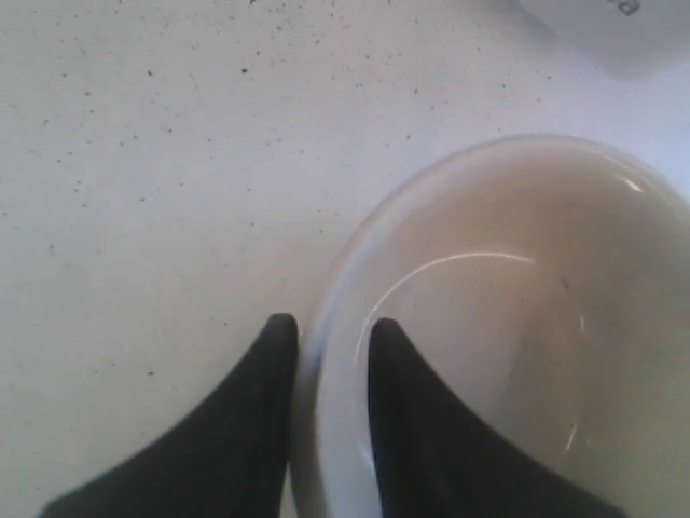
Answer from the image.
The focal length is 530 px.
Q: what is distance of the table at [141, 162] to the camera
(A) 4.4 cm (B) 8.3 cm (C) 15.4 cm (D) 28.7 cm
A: C
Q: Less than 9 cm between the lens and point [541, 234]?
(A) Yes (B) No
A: B
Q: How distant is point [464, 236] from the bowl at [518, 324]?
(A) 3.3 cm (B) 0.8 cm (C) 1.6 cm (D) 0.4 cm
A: A
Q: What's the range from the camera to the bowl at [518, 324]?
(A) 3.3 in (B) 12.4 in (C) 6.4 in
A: C
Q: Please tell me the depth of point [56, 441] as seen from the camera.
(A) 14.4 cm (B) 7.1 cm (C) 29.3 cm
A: A
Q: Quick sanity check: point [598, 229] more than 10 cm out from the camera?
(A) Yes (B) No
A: A
